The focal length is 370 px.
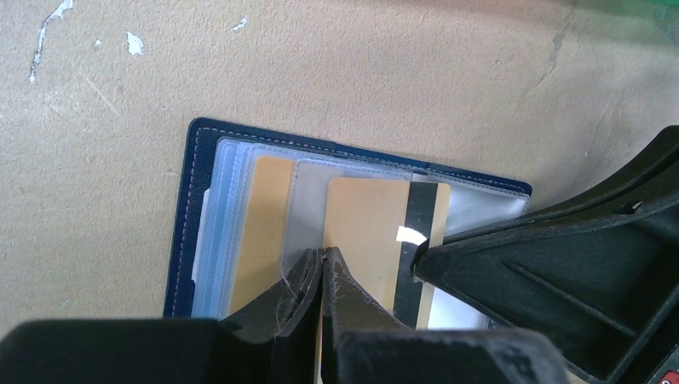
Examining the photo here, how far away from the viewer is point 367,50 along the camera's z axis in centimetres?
15.1

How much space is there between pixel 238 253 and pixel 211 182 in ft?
0.099

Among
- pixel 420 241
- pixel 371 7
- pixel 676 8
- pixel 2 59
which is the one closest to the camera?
pixel 2 59

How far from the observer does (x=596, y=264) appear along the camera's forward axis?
133mm

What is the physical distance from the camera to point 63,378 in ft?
0.096

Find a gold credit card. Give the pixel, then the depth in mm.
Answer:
(363,225), 160 mm

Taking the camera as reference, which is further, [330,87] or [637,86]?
[637,86]

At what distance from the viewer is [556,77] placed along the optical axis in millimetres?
184

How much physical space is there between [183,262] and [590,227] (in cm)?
15.4

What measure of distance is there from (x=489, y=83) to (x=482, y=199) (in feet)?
0.184

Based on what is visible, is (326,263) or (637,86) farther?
(637,86)

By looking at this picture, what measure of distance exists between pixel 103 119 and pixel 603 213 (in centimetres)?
18.1

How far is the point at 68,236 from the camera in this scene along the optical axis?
13.3cm

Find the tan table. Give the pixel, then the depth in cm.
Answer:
(316, 63), 14.6 cm

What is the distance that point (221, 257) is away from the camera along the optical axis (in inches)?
5.76

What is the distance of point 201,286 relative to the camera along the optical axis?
0.147m

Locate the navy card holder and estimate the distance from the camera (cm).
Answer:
(182, 225), 14.3 cm

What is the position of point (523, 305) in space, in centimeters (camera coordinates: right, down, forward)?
(7.4, 4.6, 14.6)

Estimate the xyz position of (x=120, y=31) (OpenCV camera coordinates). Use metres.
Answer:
(-0.075, -0.054, 0.124)

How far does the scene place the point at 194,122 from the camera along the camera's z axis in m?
0.137
